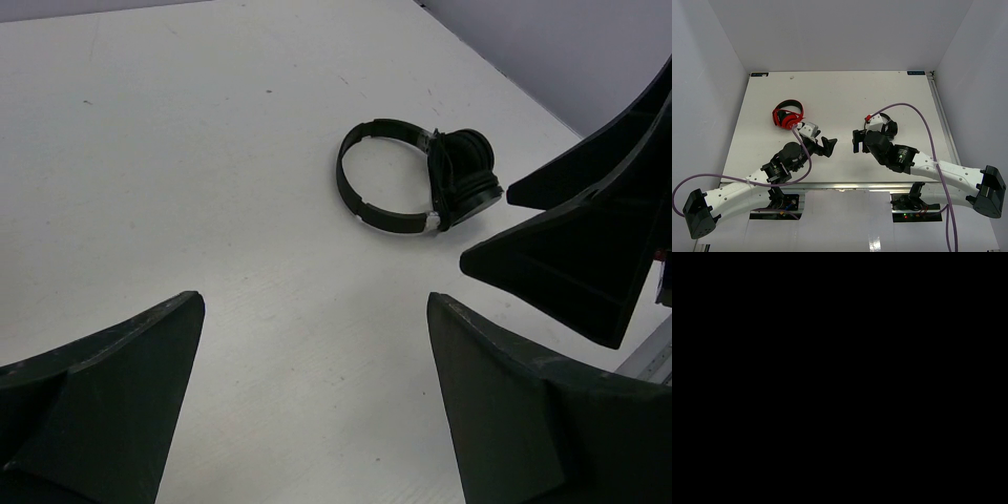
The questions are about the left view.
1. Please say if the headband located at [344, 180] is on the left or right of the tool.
right
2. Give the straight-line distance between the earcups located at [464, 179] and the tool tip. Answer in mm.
318
